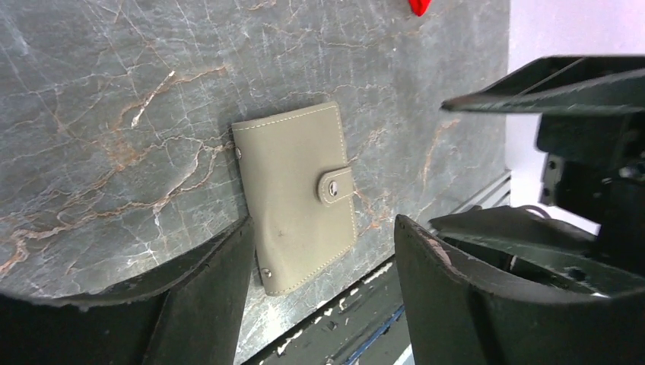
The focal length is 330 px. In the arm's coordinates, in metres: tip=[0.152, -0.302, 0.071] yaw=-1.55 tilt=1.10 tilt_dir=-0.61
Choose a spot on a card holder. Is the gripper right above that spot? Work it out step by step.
Card holder: at (290, 144)
Where the gripper would land: (257, 213)
Offset right in the picture ~ 0.018 m
Offset up in the picture ~ 0.038 m
Picture right, in the arm's axes = (cos(yaw), sin(yaw)) = (cos(-1.55), sin(-1.55)) = (0.021, -1.000)
Picture up, in the arm's axes = (-sin(yaw), cos(yaw)) = (1.000, 0.021)
Move = offset right * picture right + offset up * picture up = 0.018 * (0.021, -1.000) + 0.038 * (1.000, 0.021) = (0.038, -0.017) m
New position = tip + move = (0.152, -0.302) + (0.038, -0.017) = (0.190, -0.319) m
Distance to move = sqrt(0.038**2 + (-0.017)**2) = 0.042 m
Lined up (within 0.02 m)? 0.042 >= 0.02, so no
